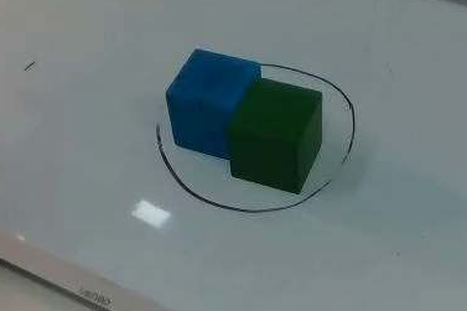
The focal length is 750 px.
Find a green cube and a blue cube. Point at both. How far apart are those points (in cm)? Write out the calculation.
Green cube: pixel (278, 120), depth ≈ 47.4 cm
Blue cube: pixel (206, 93), depth ≈ 49.1 cm
Difference in the image plane ≈ 5.0 cm
Depth difference = 49.1 - 47.4 = 1.7 cm
Total distance = √(difference in the image plane² + depth difference²) = √(5.0² + 1.7²) = 5.3 cm
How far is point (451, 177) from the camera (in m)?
0.504
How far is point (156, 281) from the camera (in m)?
0.460
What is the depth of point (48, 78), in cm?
59.3
